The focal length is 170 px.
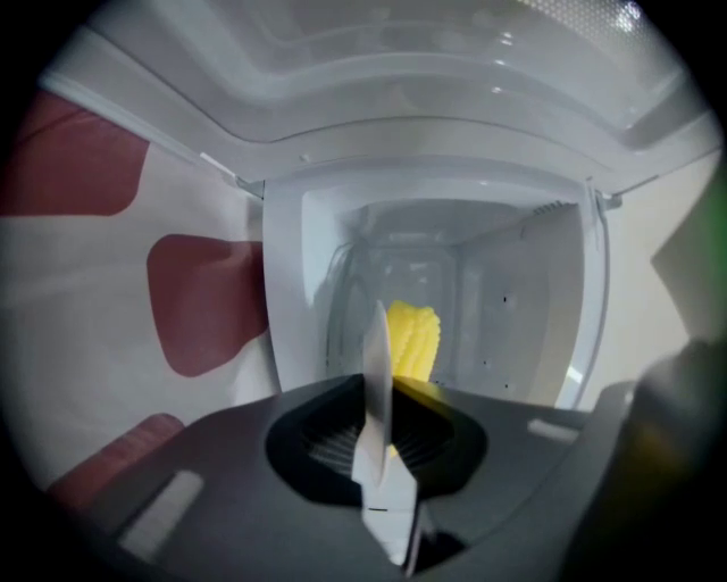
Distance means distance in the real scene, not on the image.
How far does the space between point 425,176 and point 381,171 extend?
0.023m

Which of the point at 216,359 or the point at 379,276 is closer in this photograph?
the point at 216,359

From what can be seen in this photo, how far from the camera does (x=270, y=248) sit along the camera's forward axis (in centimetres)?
8.9

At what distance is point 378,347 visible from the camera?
98 mm

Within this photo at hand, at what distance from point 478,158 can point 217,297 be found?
148 mm

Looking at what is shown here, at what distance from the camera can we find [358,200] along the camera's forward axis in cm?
10.2

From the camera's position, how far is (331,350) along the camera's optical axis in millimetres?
124

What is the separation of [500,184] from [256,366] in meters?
0.189

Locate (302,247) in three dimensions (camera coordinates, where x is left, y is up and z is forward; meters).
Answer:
(0.036, 0.025, 0.092)

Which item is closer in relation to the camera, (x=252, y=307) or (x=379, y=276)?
(x=252, y=307)

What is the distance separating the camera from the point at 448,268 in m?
0.314

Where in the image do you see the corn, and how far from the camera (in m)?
(415, 341), 0.117 m

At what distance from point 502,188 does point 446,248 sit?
244 millimetres

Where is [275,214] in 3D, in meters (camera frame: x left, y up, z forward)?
(0.051, 0.043, 0.086)

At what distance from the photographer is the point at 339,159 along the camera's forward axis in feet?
0.214

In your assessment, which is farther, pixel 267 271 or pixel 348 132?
pixel 267 271

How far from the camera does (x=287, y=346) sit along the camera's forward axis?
0.097 meters

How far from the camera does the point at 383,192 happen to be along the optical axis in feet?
0.299
